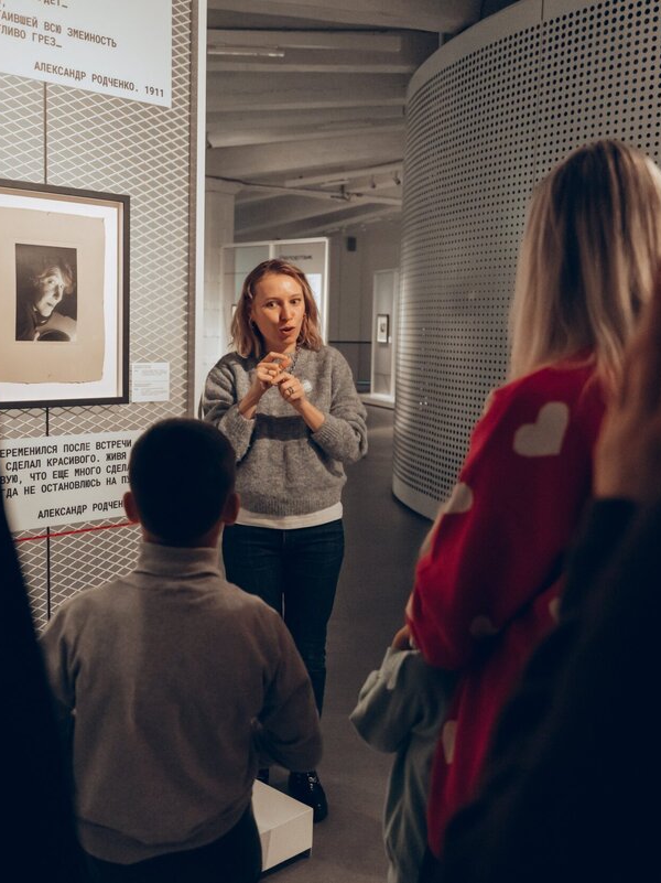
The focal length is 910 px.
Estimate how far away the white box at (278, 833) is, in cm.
290.0
